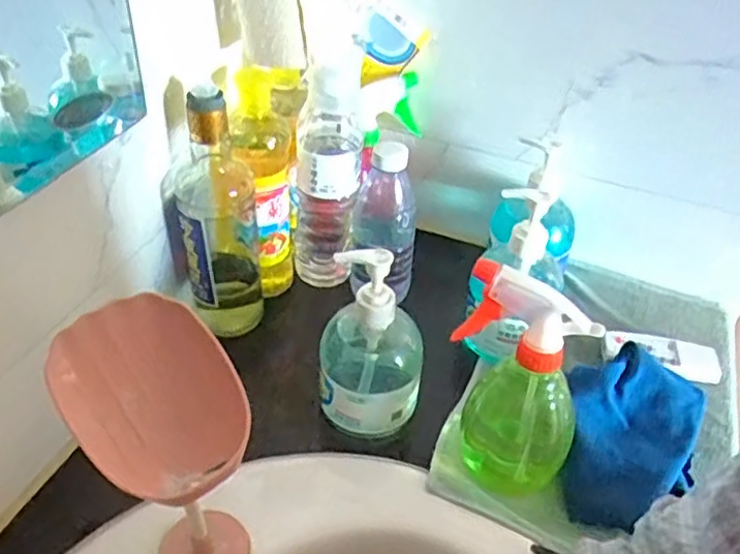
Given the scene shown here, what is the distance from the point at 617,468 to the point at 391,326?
0.207 m

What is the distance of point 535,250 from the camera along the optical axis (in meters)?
0.577

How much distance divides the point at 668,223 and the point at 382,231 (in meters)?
0.299

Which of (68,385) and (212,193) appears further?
(212,193)

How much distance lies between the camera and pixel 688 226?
2.218 ft

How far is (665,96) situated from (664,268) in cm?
18.6

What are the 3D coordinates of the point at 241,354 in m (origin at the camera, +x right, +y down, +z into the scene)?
(-0.142, 0.085, 0.739)

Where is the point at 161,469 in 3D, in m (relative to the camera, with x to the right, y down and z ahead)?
(-0.115, 0.107, 0.369)

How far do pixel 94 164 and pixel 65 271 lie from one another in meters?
0.086

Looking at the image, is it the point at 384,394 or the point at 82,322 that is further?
the point at 384,394

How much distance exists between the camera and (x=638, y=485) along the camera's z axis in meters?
0.512

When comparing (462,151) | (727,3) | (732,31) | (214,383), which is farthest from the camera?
(462,151)

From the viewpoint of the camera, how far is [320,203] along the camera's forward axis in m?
0.628

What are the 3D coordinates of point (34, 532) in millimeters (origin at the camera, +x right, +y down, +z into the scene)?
(-243, 185, 483)

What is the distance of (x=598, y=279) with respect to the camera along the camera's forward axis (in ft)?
2.353

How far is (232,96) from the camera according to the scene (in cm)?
58.8

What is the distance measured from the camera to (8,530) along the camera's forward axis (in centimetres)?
47.7

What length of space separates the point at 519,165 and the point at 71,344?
0.482 m

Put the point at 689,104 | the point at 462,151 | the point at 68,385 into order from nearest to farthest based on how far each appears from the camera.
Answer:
the point at 68,385
the point at 689,104
the point at 462,151

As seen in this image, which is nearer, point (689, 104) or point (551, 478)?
point (551, 478)

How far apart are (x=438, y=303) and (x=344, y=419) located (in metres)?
0.215

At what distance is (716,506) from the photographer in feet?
0.961

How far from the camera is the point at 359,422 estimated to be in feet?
1.770
